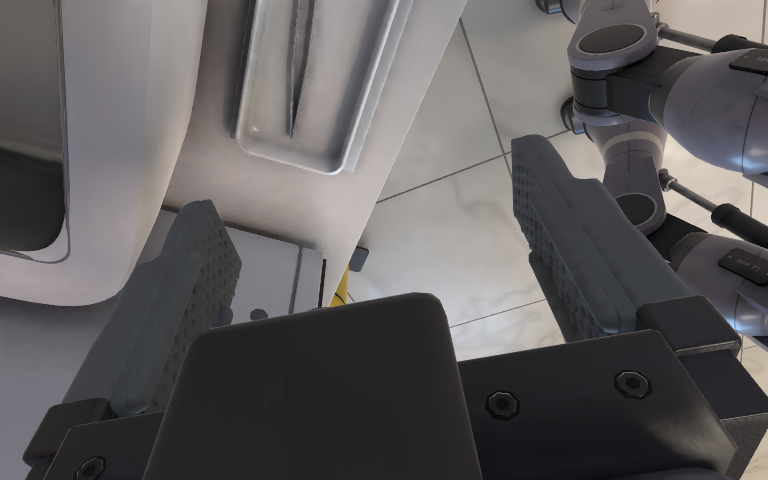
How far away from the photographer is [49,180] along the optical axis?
0.297 metres

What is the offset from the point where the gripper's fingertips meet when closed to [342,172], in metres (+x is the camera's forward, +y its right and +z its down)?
(0.239, -0.029, -0.044)

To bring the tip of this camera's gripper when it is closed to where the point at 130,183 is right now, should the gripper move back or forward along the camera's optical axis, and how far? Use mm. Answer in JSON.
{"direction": "forward", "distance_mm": 67}

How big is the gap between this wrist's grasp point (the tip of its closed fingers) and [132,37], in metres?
0.114

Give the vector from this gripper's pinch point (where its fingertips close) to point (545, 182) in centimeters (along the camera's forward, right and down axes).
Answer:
(-3.4, 4.7, -0.3)

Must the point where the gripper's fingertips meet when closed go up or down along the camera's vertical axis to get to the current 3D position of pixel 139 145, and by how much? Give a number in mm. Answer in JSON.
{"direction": "up", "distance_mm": 30}

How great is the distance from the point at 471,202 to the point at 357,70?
3.401 ft

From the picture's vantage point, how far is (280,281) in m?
0.389

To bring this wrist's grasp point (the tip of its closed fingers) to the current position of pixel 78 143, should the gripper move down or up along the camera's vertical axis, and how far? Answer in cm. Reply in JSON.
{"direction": "up", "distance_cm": 3.1}

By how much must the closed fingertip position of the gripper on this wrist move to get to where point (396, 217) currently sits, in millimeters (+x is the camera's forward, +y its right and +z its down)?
(1208, 41, -53)

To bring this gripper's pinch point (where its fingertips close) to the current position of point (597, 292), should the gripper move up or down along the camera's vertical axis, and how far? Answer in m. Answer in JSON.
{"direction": "down", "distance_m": 0.022}

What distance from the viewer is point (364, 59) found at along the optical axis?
329mm

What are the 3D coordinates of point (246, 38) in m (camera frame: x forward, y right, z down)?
(0.322, -0.092, -0.135)

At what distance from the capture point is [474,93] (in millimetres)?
1132

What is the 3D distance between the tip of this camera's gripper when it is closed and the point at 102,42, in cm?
12.3

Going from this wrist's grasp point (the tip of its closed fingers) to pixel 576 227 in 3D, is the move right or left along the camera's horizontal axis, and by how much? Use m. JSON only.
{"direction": "right", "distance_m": 0.049}

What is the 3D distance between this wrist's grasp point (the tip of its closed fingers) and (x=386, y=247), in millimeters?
1281

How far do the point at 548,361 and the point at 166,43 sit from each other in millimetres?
199

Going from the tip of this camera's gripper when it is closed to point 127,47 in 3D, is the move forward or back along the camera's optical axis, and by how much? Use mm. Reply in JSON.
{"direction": "forward", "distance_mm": 27}
